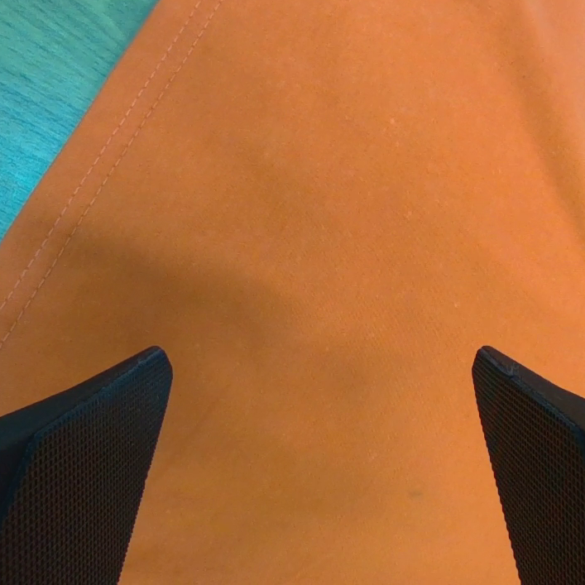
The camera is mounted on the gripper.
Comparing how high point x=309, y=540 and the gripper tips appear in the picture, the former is lower.
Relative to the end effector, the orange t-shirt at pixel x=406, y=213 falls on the right.
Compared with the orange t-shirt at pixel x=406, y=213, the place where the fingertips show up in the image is lower.
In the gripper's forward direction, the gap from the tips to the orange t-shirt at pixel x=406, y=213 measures 9.4cm.
